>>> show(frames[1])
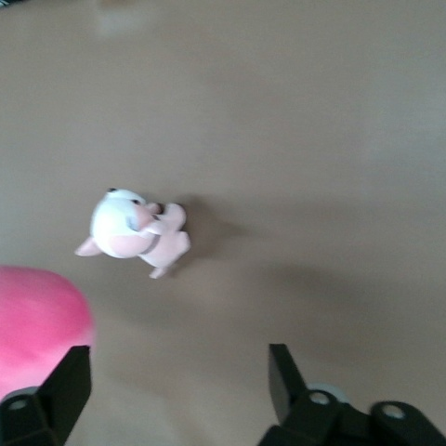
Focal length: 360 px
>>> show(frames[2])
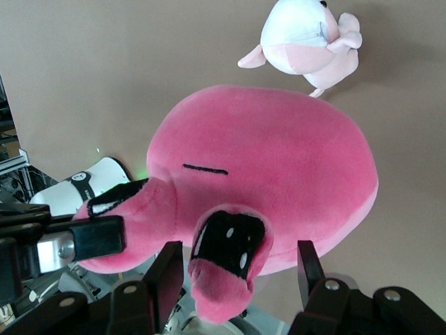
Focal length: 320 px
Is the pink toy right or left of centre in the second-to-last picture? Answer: left
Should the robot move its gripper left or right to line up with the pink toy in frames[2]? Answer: right
